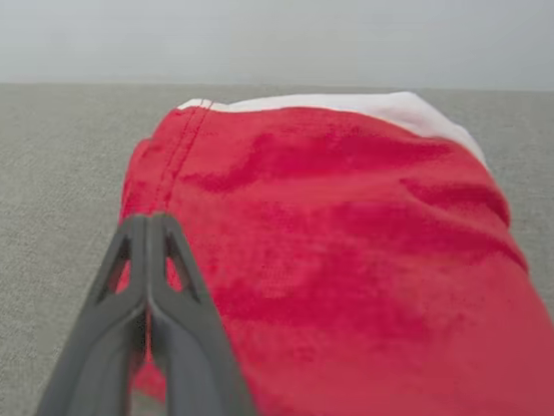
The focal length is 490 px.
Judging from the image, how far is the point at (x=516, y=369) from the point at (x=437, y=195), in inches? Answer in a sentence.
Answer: The actual distance between the point at (x=516, y=369) and the point at (x=437, y=195) is close to 2.8 inches.
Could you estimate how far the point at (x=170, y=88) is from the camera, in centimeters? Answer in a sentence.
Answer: The point at (x=170, y=88) appears at a camera distance of 45.2 centimeters.
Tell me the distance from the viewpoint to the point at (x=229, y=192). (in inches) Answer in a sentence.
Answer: The point at (x=229, y=192) lies at roughly 8.4 inches from the camera.
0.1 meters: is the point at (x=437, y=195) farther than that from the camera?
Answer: Yes.
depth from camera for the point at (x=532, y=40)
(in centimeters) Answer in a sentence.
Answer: The z-distance from the camera to the point at (x=532, y=40) is 51.1 centimeters.
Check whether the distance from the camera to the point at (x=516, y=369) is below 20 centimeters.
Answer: Yes.
